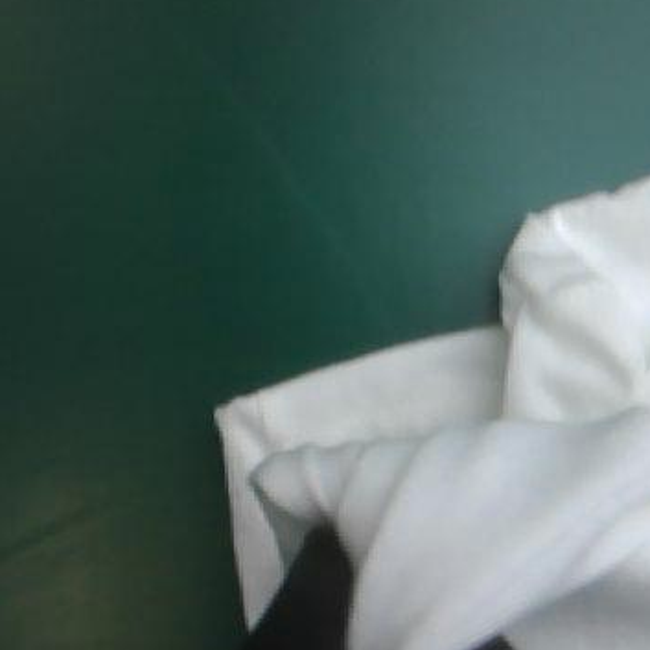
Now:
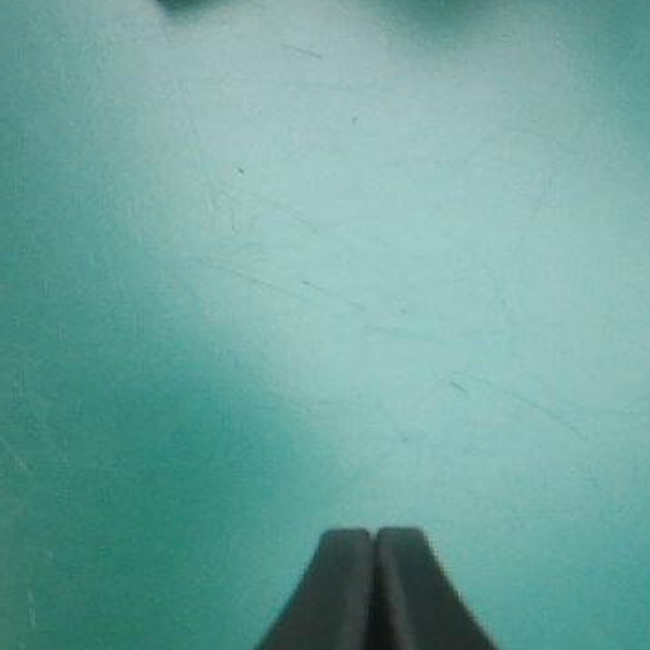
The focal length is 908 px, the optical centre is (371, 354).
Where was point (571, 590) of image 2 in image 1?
out of view
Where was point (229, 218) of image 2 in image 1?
out of view
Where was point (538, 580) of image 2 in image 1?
out of view
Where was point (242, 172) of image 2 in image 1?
out of view
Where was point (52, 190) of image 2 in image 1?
out of view
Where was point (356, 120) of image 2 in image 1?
out of view
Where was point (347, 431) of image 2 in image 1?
out of view
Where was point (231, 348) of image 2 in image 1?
out of view
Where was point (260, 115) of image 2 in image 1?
out of view
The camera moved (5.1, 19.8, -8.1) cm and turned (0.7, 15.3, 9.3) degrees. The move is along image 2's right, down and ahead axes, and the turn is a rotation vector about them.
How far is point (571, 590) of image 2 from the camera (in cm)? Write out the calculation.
Same point in image 1: out of view, so can't triangulate
Estimated depth ≈ 30.4 cm
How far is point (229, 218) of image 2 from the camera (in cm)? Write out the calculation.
Same point in image 1: out of view, so can't triangulate
Estimated depth ≈ 28.9 cm
